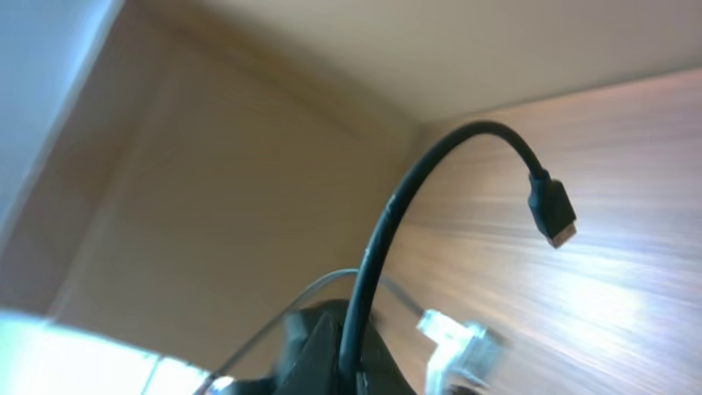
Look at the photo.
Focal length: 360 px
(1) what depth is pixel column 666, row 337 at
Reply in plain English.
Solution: From the look of it, pixel column 666, row 337 is 0.348 metres from the camera.
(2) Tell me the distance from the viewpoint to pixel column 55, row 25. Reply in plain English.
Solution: Seen from the camera, pixel column 55, row 25 lies at a depth of 0.721 metres.
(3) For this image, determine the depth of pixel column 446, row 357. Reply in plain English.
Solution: The range from the camera to pixel column 446, row 357 is 0.266 metres.
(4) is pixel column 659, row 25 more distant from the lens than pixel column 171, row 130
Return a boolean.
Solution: False
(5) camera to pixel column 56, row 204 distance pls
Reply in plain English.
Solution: Pixel column 56, row 204 appears at a camera distance of 0.724 metres.
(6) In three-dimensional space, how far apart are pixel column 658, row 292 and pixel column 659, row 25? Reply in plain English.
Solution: A string stretched from pixel column 658, row 292 to pixel column 659, row 25 would measure 0.300 metres.
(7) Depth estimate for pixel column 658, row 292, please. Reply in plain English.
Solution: The z-distance from the camera to pixel column 658, row 292 is 0.368 metres.
